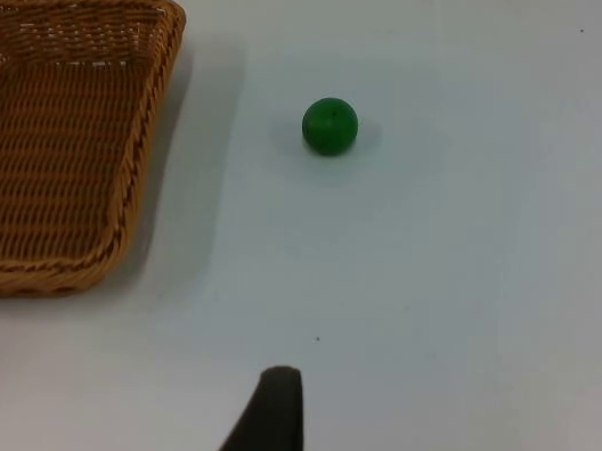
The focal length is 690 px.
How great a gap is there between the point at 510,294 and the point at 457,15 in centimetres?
32.5

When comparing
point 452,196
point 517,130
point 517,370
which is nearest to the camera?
point 517,370

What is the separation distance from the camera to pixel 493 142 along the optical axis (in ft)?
1.817

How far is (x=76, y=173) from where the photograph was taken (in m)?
0.529

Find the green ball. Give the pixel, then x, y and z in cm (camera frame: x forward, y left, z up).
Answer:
(330, 125), at (53.0, -2.2, 7.6)

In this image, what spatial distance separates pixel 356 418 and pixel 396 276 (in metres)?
0.107

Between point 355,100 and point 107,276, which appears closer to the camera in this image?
point 107,276

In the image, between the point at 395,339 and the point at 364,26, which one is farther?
the point at 364,26

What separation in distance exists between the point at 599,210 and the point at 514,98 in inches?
5.20

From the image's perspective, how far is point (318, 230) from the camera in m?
0.503

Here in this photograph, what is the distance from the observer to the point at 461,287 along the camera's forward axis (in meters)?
0.465

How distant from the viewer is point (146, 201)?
1.732 feet

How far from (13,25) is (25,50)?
0.075 feet

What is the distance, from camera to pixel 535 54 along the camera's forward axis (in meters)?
0.627

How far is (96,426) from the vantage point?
412mm

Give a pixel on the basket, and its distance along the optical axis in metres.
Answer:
(154, 72), 0.530 metres

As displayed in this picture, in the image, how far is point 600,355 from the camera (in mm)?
429

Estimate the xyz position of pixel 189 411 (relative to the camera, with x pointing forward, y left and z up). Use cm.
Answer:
(41.5, 6.6, -11.1)

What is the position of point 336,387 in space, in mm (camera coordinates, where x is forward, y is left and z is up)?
(421, -22, -99)
